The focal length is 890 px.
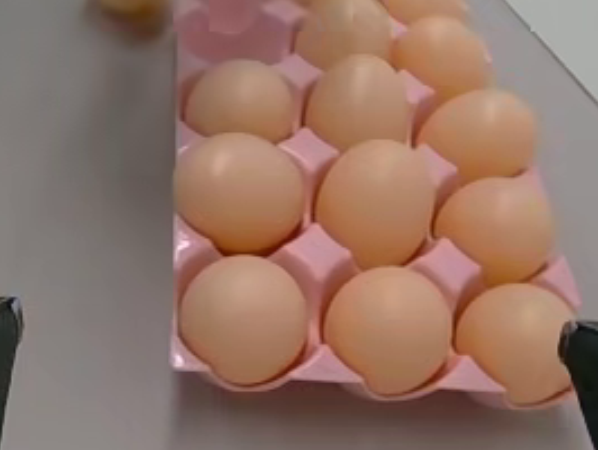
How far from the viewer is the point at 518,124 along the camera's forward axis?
346mm

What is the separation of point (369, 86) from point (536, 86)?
0.487 ft

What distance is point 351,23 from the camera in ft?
1.209

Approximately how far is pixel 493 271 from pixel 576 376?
206 mm

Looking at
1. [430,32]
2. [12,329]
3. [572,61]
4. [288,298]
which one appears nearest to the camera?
[12,329]

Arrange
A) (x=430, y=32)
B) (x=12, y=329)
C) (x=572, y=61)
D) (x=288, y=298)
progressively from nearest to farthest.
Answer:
(x=12, y=329)
(x=288, y=298)
(x=430, y=32)
(x=572, y=61)

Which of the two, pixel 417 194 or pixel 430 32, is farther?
pixel 430 32

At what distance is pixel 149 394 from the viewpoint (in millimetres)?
274

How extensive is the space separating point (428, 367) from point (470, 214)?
2.58 inches

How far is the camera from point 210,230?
0.286m

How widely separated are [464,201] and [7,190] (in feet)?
0.542

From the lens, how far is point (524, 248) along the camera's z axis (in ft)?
1.007

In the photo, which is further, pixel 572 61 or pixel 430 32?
pixel 572 61

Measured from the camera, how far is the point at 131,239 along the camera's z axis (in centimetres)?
32.2

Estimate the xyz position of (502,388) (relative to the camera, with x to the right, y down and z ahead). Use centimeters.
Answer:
(6.3, 5.1, 28.0)

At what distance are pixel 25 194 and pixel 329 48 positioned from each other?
0.133m

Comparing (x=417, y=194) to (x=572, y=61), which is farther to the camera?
(x=572, y=61)

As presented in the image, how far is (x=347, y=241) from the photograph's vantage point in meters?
0.301

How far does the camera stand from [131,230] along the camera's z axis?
0.325 meters

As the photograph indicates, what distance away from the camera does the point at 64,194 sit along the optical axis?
1.080ft

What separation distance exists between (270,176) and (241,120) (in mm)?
34

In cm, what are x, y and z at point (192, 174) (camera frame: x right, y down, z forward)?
(-3.5, -1.6, 28.9)

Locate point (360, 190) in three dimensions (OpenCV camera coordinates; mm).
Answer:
(20, -11, 302)
